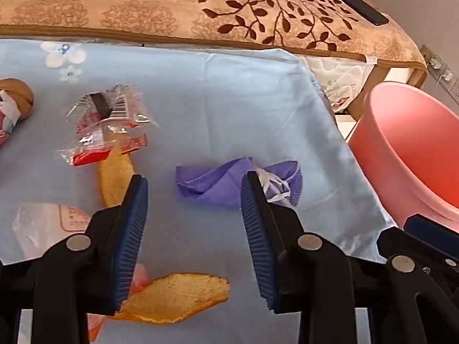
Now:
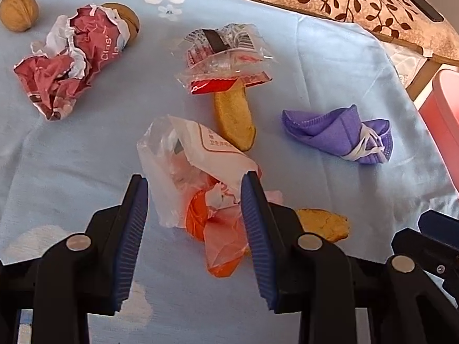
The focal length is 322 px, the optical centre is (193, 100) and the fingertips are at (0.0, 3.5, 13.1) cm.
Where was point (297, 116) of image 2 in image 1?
[187, 173]
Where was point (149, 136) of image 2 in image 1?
[19, 219]
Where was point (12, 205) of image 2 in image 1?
out of view
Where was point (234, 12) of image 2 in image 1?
[135, 63]
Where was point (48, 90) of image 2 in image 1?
out of view
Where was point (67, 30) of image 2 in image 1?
out of view
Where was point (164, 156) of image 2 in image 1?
[36, 236]
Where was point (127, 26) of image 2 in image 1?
[15, 105]
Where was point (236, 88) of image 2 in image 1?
[113, 157]
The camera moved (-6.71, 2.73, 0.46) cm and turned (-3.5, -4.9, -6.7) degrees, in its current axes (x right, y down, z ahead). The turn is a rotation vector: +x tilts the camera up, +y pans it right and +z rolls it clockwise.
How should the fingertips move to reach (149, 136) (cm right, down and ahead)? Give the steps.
In image 1: (19, 219)
Lens distortion: too large to triangulate
Estimated depth ≈ 15.2 cm
Right of the camera = (x − centre x) × depth ÷ focal length = (149 − 193) × 15.2 ÷ 322 = -2.1 cm
Down from the camera = (y − centre y) × depth ÷ focal length = (136 − 100) × 15.2 ÷ 322 = 1.7 cm
Offset = (right, down, depth) − fingertips = (-2.1, 1.7, 15.2) − (0.0, 3.5, 13.1) = (-2.1, -1.8, 2.1) cm
Between the fingers? no
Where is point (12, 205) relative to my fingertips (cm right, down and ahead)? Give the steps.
In image 1: out of view, so can't triangulate
Estimated depth ≈ 14.1 cm
Right of the camera ≈ -9.4 cm
Down from the camera ≈ 5.4 cm
Offset = (right, down, depth) − fingertips = (-9.4, 5.4, 14.1) − (0.0, 3.5, 13.1) = (-9.4, 1.9, 1.0) cm
Between the fingers? no
